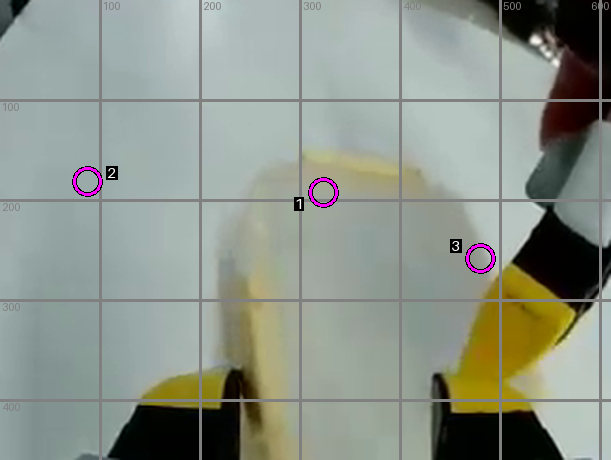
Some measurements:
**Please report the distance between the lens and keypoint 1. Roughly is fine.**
26 cm.

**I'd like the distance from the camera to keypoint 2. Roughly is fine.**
20 cm.

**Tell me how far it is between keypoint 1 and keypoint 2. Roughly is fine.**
15 cm.

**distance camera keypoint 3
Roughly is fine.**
28 cm.

